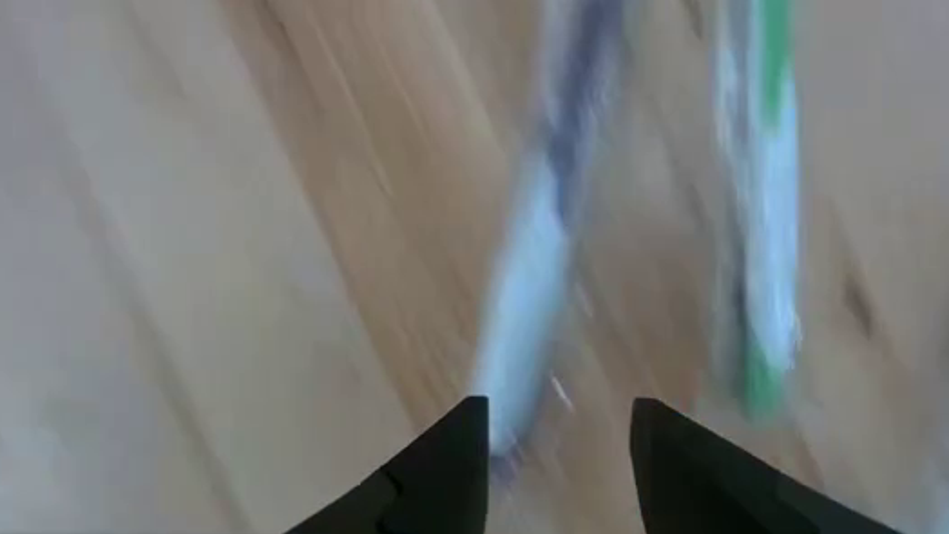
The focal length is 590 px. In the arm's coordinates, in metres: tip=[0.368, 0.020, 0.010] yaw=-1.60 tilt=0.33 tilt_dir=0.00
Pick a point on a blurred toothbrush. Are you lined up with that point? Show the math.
Blurred toothbrush: pixel (533, 303)
Where the gripper would land: (554, 400)
Error right in the picture ≈ -0.006 m
Error up in the picture ≈ 0.022 m
Picture right, in the arm's axes = (cos(yaw), sin(yaw)) = (cos(-1.60), sin(-1.60)) = (-0.029, -1.000)
Picture up, in the arm's axes = (-sin(yaw), cos(yaw)) = (1.000, -0.029)
Move = error right × picture right + error up × picture up = -0.006 × (-0.029, -1.000) + 0.022 × (1.000, -0.029) = (0.022, 0.005) m
New position = tip + move = (0.368, 0.020) + (0.022, 0.005) = (0.390, 0.025) m
Distance to move = √(0.022² + 0.005²) = 0.023 m
Lined up (within 0.02 m)? 0.023 ≥ 0.02, so no
